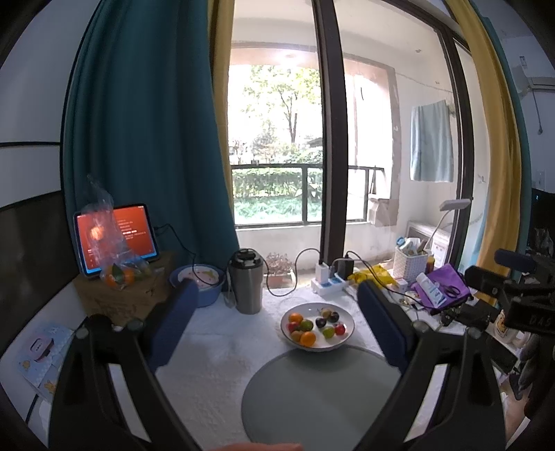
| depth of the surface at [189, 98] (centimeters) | 42.4 |
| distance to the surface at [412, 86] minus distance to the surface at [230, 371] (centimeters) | 107.7 |
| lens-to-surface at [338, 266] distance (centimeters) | 67.3 |
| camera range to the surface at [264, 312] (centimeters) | 55.2 |
